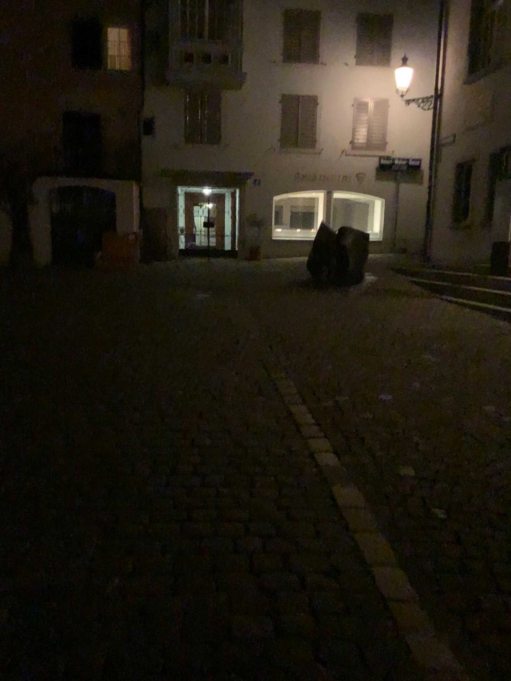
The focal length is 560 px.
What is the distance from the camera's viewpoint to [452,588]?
2131 mm

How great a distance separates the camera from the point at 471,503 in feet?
9.04

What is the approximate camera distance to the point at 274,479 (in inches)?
116

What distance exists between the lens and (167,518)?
251 cm

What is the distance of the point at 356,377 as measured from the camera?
183 inches

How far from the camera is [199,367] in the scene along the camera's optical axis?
4938 mm

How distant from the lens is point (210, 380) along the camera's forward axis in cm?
458

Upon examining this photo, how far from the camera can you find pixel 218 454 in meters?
3.19

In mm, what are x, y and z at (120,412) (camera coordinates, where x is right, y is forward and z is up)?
(-904, 3783, -533)

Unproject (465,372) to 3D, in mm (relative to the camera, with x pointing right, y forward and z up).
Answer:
(1790, 4773, -334)

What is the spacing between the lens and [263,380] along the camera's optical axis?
4.61m

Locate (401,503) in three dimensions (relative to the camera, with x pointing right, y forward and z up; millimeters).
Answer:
(723, 2762, -833)

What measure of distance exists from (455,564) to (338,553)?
47cm

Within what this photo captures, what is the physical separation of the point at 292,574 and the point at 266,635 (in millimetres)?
355
